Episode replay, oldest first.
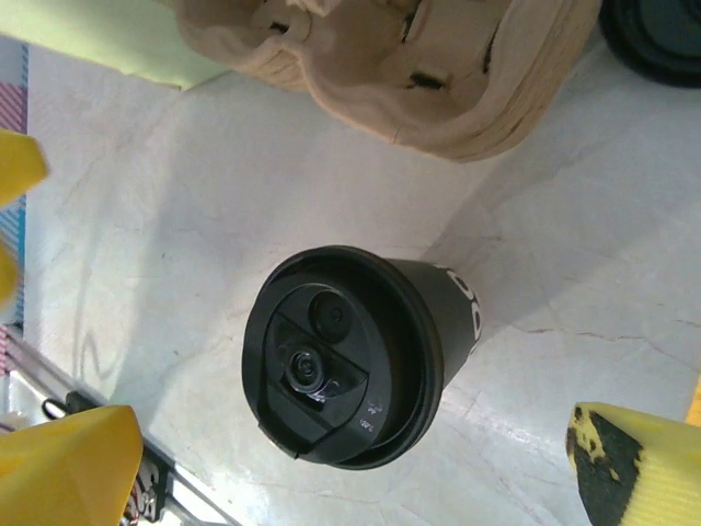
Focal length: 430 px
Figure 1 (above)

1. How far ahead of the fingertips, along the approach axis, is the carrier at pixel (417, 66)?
6.2 in
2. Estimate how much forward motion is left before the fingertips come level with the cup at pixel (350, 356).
2.1 in
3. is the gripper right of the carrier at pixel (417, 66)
no
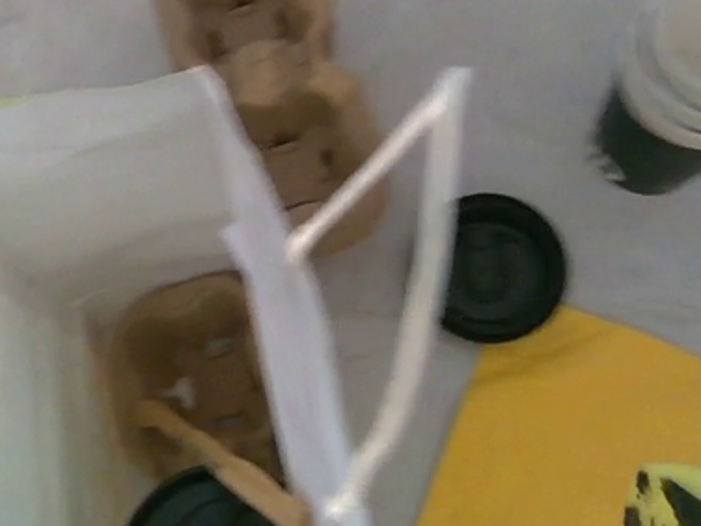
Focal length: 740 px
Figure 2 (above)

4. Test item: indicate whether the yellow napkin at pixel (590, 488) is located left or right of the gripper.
right
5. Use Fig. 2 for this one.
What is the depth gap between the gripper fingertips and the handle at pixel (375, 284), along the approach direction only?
13.0 in
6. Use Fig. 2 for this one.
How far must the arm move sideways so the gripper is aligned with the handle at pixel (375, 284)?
right: 3.1 in
